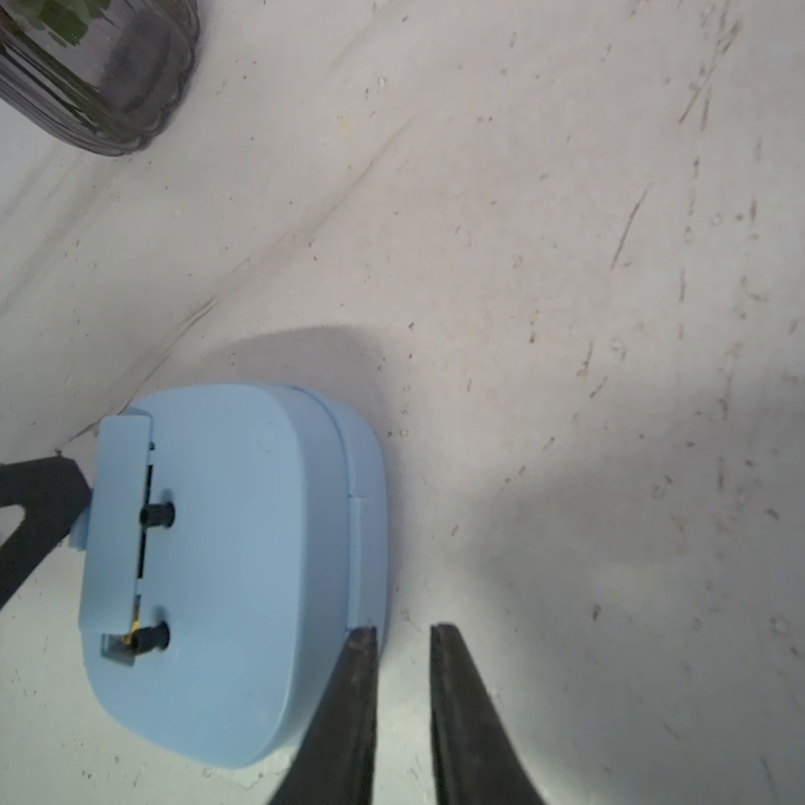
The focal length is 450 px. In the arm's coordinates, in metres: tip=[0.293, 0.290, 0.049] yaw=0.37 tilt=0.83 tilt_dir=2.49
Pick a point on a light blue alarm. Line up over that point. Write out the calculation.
Light blue alarm: pixel (229, 532)
Where the gripper would land: (459, 617)
Gap right in the picture ≈ -0.045 m
Gap up in the picture ≈ 0.021 m
Picture right, in the arm's axes = (cos(yaw), sin(yaw)) = (cos(0.37), sin(0.37)) = (0.932, 0.362)
Picture up, in the arm's axes = (-sin(yaw), cos(yaw)) = (-0.362, 0.932)
Move = gap right * picture right + gap up * picture up = -0.045 * (0.932, 0.362) + 0.021 * (-0.362, 0.932) = (-0.050, 0.003) m
New position = tip + move = (0.293, 0.290) + (-0.050, 0.003) = (0.243, 0.293) m
Length of the move = sqrt((-0.050)^2 + 0.003^2) = 0.050 m
Lined up before moving (within 0.02 m)? 0.050 >= 0.02, so no
